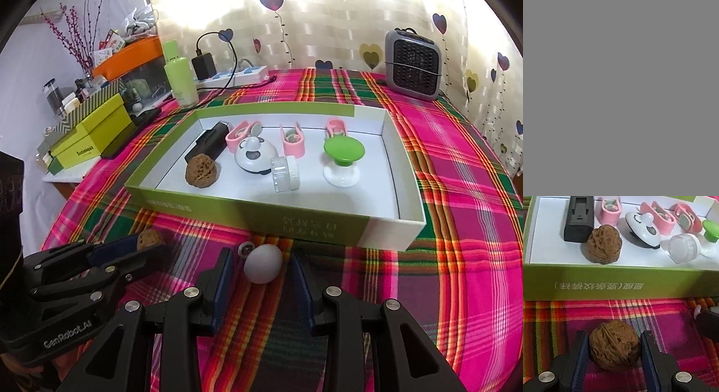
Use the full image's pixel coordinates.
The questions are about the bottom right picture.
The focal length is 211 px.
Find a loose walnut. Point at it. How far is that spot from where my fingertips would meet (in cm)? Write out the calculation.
Where the fingertips would meet: at (613, 338), depth ≈ 13.1 cm
Loose walnut: at (614, 344), depth ≈ 10.7 cm
Ahead = object depth - fingertip depth = 10.7 - 13.1 = -2.4 cm
Right of the fingertips ≈ 0.1 cm
Down from the fingertips ≈ -0.3 cm
Distance = sqrt(ahead^2 + right^2 + down^2) = sqrt((-2.4)^2 + 0.1^2 + (-0.3)^2) = 2.4 cm
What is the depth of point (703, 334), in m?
0.14
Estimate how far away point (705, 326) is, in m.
0.14
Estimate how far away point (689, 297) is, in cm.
17.3
